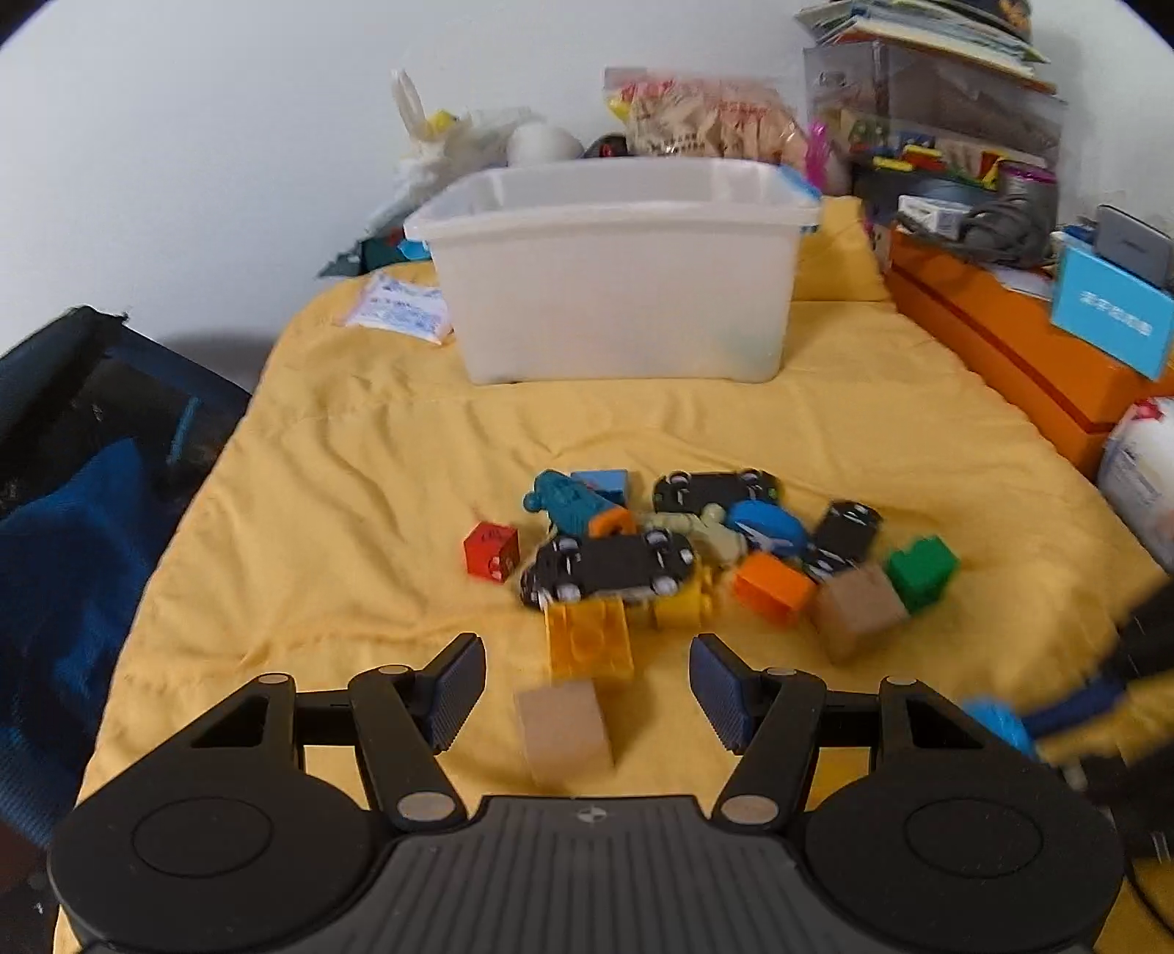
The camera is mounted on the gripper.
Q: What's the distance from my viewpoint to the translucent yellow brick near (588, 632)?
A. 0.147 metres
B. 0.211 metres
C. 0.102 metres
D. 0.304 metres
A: B
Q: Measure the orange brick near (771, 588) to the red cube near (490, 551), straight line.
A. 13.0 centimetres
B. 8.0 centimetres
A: A
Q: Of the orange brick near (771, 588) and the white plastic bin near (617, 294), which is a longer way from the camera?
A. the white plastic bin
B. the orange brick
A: A
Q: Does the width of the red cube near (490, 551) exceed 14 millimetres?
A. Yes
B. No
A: A
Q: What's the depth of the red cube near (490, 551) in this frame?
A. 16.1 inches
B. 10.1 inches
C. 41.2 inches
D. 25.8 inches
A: B
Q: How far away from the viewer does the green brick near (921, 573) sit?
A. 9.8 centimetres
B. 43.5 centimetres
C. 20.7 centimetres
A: C
